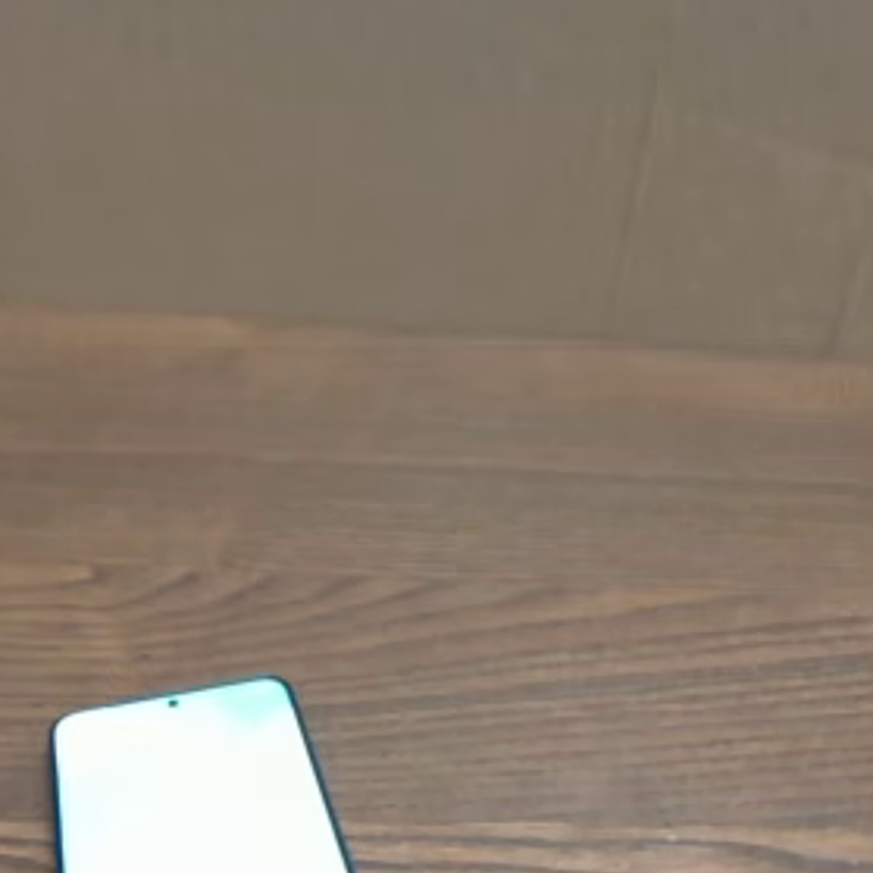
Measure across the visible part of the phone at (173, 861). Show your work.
Actual span: about 7.5 cm
Opposite edges: (60, 868), (344, 853)
Span in pixels = sqrt((344 - 60)^2 + (868 - 853)^2) = 284 px
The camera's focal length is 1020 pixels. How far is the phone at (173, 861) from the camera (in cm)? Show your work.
Depth = focal length * actual span / span in pixels = 1020 * 7.5 / 284 = 26.9 cm
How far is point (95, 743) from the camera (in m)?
0.31
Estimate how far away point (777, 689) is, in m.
0.37
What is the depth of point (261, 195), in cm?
58.0
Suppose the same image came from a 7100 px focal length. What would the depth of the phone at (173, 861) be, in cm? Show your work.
Depth = focal length * actual span / span in pixels = 7100 * 7.5 / 284 = 187.5 cm
